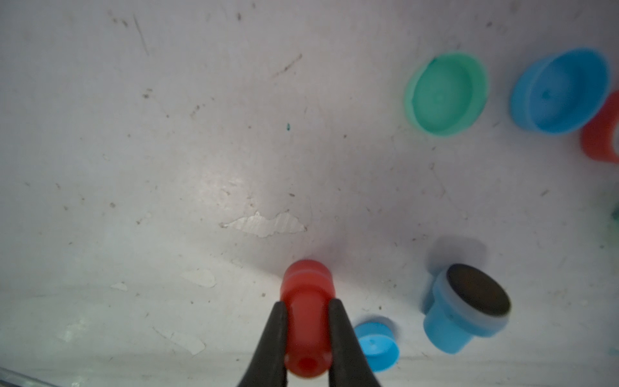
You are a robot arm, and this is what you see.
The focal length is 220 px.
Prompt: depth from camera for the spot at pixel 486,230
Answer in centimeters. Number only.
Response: 10.0

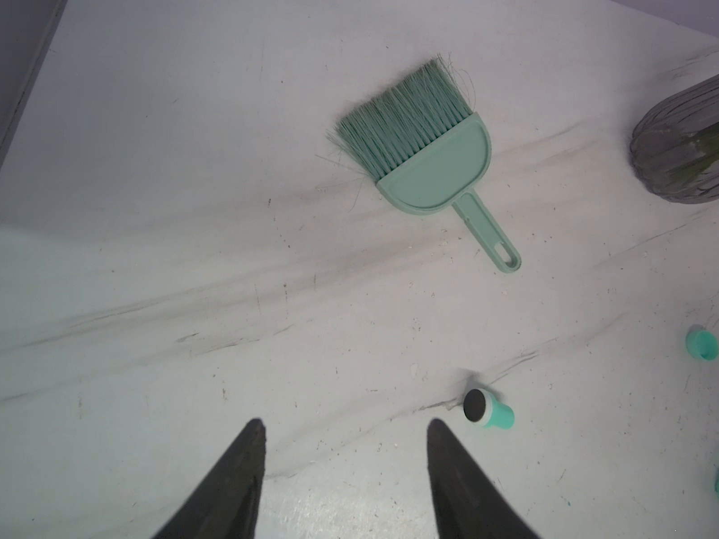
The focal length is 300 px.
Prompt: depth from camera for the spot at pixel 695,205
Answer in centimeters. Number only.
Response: 32.9

